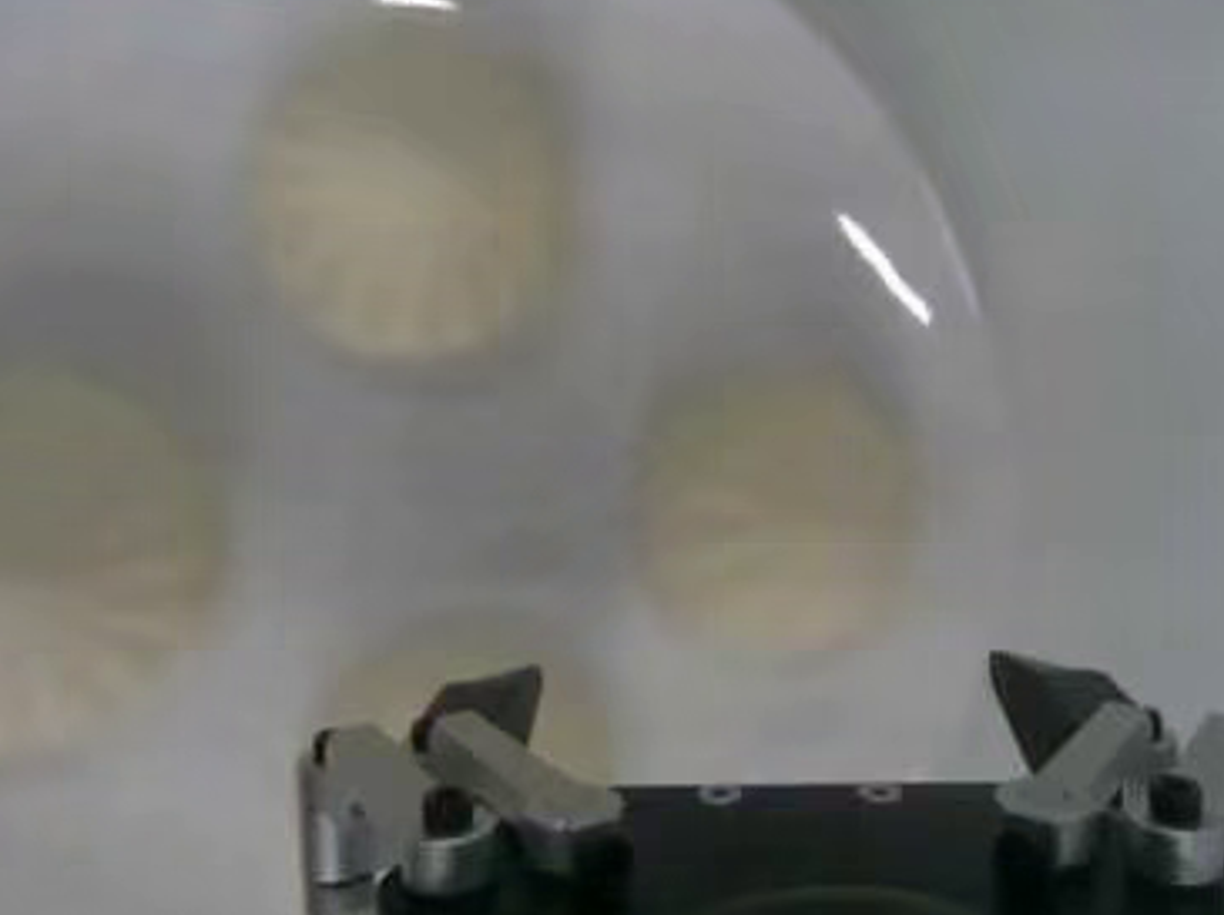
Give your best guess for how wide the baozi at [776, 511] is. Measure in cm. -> My estimate is 7.6 centimeters.
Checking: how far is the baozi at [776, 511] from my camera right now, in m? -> Estimated at 0.311 meters.
